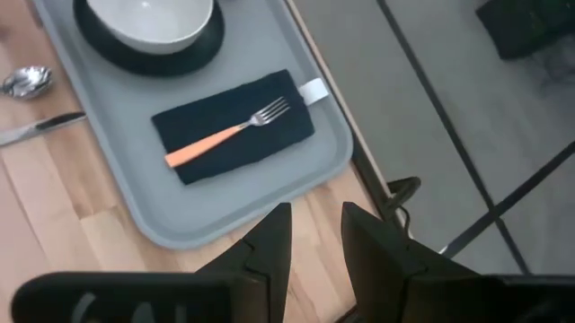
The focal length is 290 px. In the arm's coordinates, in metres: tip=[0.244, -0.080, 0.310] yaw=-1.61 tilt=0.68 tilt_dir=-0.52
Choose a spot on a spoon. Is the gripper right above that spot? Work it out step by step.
Spoon: pixel (27, 83)
Spot straight below the gripper: (212, 226)
Gap right in the picture ≈ -0.236 m
Gap up in the picture ≈ 0.168 m
Picture right, in the arm's axes = (cos(yaw), sin(yaw)) = (cos(-1.61), sin(-1.61)) = (-0.039, -0.999)
Picture up, in the arm's axes = (-sin(yaw), cos(yaw)) = (0.999, -0.039)
Move = gap right × picture right + gap up × picture up = -0.236 × (-0.039, -0.999) + 0.168 × (0.999, -0.039) = (0.177, 0.229) m
Target = tip + move = (0.244, -0.080) + (0.177, 0.229) = (0.421, 0.149) m
Distance to move = √(0.177² + 0.229²) = 0.289 m
Lined up (within 0.02 m)? 0.289 ≥ 0.02, so no
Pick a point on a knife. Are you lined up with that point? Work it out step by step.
Knife: pixel (16, 135)
Spot straight below the gripper: (212, 226)
Gap right in the picture ≈ -0.239 m
Gap up in the picture ≈ 0.105 m
Picture right, in the arm's axes = (cos(yaw), sin(yaw)) = (cos(-1.61), sin(-1.61)) = (-0.039, -0.999)
Picture up, in the arm's axes = (-sin(yaw), cos(yaw)) = (0.999, -0.039)
Move = gap right × picture right + gap up × picture up = -0.239 × (-0.039, -0.999) + 0.105 × (0.999, -0.039) = (0.114, 0.235) m
Target = tip + move = (0.244, -0.080) + (0.114, 0.235) = (0.358, 0.155) m
Distance to move = √(0.114² + 0.235²) = 0.261 m
Lined up (within 0.02 m)? 0.261 ≥ 0.02, so no
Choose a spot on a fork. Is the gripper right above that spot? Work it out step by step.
Fork: pixel (178, 157)
Spot straight below the gripper: (212, 226)
Gap right in the picture ≈ -0.053 m
Gap up in the picture ≈ 0.091 m
Picture right, in the arm's axes = (cos(yaw), sin(yaw)) = (cos(-1.61), sin(-1.61)) = (-0.039, -0.999)
Picture up, in the arm's axes = (-sin(yaw), cos(yaw)) = (0.999, -0.039)
Move = gap right × picture right + gap up × picture up = -0.053 × (-0.039, -0.999) + 0.091 × (0.999, -0.039) = (0.093, 0.049) m
Target = tip + move = (0.244, -0.080) + (0.093, 0.049) = (0.337, -0.031) m
Distance to move = √(0.093² + 0.049²) = 0.105 m
Lined up (within 0.02 m)? 0.105 ≥ 0.02, so no
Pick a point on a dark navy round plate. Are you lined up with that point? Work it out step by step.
Dark navy round plate: pixel (174, 64)
Spot straight below the gripper: (212, 226)
Gap right in the picture ≈ -0.070 m
Gap up in the picture ≈ 0.221 m
Picture right, in the arm's axes = (cos(yaw), sin(yaw)) = (cos(-1.61), sin(-1.61)) = (-0.039, -0.999)
Picture up, in the arm's axes = (-sin(yaw), cos(yaw)) = (0.999, -0.039)
Move = gap right × picture right + gap up × picture up = -0.070 × (-0.039, -0.999) + 0.221 × (0.999, -0.039) = (0.224, 0.061) m
Target = tip + move = (0.244, -0.080) + (0.224, 0.061) = (0.468, -0.019) m
Distance to move = √(0.224² + 0.061²) = 0.232 m
Lined up (within 0.02 m)? 0.232 ≥ 0.02, so no
